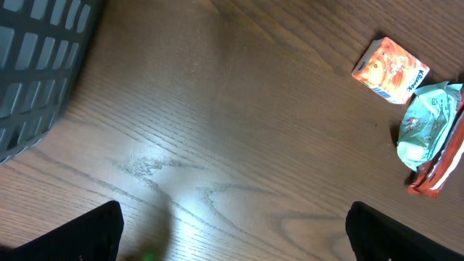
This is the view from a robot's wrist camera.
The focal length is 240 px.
**Question:** If the robot picked up the teal packet, which way would it have to carry it in the image to reach the orange box at (390, 71), down or up?
**Answer:** up

**Question:** Which way sideways should the orange box at (390, 71) move so that it sits halfway across the photo horizontally?
**Answer:** left

**Question:** Is the orange box at (390, 71) too wide for a 6 inches grip? True or false?
**Answer:** False

